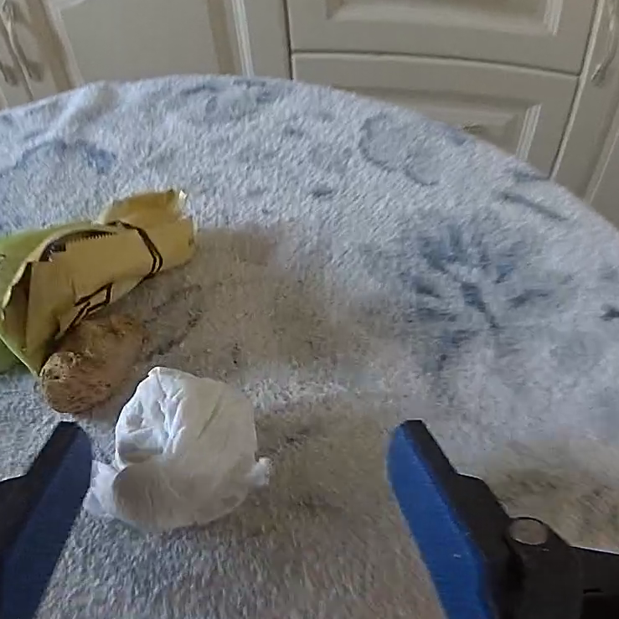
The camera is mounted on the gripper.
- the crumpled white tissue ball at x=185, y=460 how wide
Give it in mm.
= 39
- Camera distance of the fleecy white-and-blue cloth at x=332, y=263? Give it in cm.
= 16.9
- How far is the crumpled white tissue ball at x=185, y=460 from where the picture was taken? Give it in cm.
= 10.9
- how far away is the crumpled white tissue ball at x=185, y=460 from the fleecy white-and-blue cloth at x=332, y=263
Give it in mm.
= 87
